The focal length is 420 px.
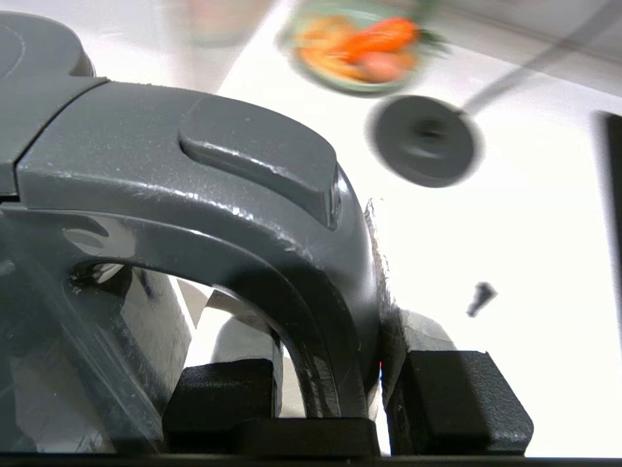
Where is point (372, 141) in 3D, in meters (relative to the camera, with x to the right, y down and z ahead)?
(0.077, -0.115, 0.541)

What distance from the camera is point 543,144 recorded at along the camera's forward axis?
58.8 cm

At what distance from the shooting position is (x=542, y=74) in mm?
664

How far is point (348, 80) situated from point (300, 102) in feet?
0.234

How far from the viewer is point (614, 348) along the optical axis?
1.444ft

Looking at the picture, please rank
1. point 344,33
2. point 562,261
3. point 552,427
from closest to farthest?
point 552,427 < point 562,261 < point 344,33

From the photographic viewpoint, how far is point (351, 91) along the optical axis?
586 mm

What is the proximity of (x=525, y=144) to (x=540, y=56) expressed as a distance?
0.565 ft

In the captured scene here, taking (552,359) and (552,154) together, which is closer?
(552,359)

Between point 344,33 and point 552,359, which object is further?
point 344,33

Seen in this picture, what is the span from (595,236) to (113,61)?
2.105 ft

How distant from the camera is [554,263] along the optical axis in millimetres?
487

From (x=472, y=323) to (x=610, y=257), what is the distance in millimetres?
204

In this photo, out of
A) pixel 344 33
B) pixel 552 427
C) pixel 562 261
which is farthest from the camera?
pixel 344 33

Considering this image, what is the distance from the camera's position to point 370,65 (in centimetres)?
57.0

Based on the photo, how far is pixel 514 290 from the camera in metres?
0.459

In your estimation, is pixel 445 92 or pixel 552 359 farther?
pixel 445 92

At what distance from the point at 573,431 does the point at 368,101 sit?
43.6 centimetres

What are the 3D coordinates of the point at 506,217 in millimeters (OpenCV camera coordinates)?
(231, -18, 512)

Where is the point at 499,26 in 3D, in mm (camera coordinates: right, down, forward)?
(278, -306, 643)

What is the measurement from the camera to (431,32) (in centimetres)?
65.7

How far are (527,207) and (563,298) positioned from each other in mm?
117

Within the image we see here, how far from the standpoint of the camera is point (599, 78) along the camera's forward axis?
0.654 metres
